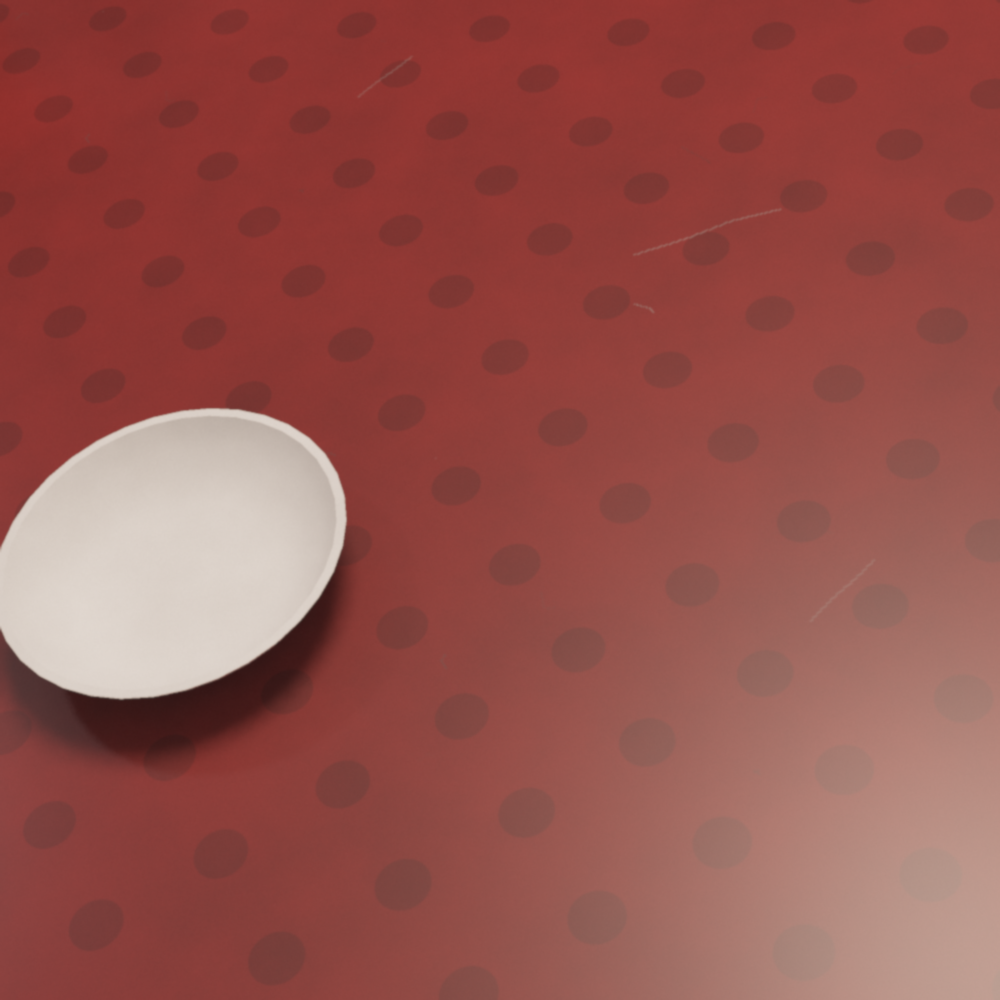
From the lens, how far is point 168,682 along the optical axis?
64.0 centimetres

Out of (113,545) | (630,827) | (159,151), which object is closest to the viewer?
(630,827)

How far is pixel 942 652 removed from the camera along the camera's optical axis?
0.606 metres

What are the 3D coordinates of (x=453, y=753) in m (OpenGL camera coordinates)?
(-0.014, -0.074, -0.618)

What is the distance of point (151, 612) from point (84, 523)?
0.044m

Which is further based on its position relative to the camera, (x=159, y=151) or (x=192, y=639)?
(x=159, y=151)

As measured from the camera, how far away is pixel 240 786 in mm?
625

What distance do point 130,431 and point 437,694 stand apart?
0.481ft

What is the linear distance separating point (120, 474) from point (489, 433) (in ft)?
0.401

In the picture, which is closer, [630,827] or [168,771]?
[630,827]

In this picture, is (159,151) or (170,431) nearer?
(170,431)

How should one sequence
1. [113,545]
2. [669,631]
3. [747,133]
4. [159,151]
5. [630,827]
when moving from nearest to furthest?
[630,827], [669,631], [113,545], [747,133], [159,151]

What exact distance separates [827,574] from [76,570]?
0.788 feet

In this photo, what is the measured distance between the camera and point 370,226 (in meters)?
0.772

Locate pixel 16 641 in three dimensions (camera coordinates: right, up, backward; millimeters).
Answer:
(-148, -43, -650)

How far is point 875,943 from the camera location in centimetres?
55.3

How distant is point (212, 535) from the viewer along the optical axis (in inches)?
26.97

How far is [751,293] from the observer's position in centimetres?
71.2

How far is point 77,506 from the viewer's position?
69.3 centimetres

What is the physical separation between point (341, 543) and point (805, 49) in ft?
0.914

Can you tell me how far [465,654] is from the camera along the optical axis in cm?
64.0

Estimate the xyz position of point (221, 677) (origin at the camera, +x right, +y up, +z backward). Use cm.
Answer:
(-8.3, -5.3, -63.0)

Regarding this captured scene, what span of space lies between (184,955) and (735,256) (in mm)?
300
